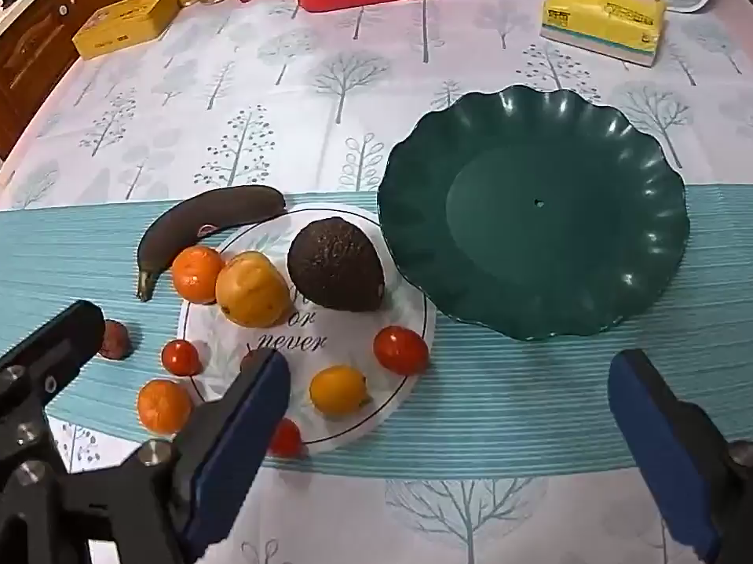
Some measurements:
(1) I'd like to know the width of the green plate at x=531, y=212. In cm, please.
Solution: 23.5 cm wide.
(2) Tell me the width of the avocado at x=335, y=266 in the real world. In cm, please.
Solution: Somewhere near 6.4 cm.
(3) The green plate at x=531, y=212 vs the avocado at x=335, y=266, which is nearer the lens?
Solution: The avocado sits closer.
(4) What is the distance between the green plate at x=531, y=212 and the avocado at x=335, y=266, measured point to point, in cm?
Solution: 15.6 cm or so.
